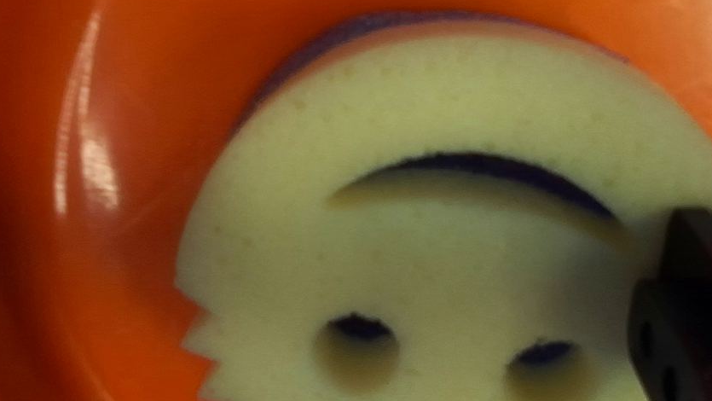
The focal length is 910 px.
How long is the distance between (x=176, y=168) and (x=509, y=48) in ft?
0.270

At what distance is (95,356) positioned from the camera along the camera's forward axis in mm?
208

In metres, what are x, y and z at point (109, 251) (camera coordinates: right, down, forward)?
(-0.054, 0.011, 0.199)

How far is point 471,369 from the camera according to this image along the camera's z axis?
164mm

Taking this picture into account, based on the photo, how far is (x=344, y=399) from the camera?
0.167 metres

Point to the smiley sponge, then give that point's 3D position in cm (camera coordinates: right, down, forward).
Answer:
[458, 279], at (1.8, 1.4, 15.6)

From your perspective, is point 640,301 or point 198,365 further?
point 198,365

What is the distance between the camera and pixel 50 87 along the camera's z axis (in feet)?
0.596

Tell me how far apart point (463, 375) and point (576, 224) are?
35 mm

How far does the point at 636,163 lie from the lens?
14.6cm

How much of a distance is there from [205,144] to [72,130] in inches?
1.05

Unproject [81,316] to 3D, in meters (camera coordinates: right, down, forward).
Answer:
(-0.062, 0.026, 0.203)

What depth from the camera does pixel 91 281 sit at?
20.1 cm

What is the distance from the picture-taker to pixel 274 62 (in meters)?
0.186

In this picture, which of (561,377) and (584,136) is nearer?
(584,136)

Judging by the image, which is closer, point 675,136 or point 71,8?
point 675,136

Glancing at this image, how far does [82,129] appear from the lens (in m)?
0.187

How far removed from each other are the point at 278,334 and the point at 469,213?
4.0cm
